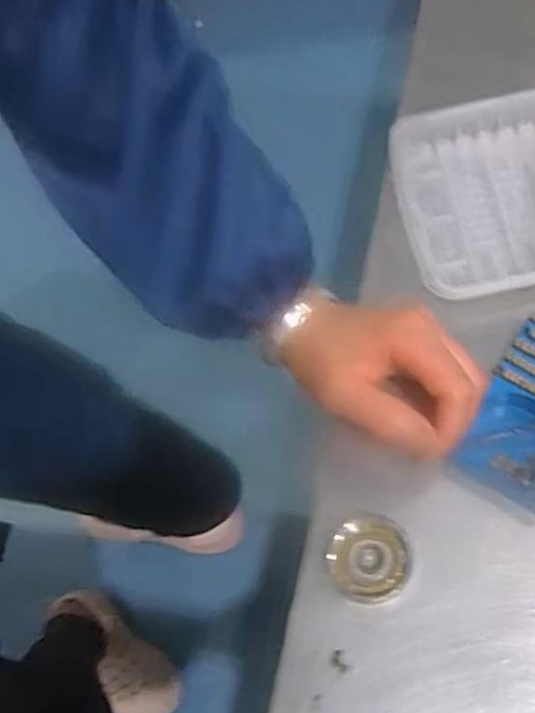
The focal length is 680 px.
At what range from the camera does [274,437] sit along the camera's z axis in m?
1.05

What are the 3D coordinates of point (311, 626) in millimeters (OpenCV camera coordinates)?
(23, 150, 360)

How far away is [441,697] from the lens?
33.0 centimetres

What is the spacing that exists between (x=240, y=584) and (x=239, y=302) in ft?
2.57

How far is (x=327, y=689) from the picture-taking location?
1.131 ft

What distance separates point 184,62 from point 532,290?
232 millimetres

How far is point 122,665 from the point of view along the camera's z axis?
3.326 ft

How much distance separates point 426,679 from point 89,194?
306 mm

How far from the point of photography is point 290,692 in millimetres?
347

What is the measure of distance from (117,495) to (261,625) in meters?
0.47

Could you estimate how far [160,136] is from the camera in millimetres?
372

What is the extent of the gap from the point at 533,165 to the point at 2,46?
1.039 ft

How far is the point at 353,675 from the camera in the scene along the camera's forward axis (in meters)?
0.34

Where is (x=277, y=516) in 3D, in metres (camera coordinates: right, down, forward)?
(0.016, 0.254, 1.066)

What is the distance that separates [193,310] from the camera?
1.352 feet

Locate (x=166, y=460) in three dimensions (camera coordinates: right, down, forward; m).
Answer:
(-0.091, 0.102, 0.664)

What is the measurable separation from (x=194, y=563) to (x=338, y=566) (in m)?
0.78

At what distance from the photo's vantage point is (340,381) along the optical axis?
36.2cm
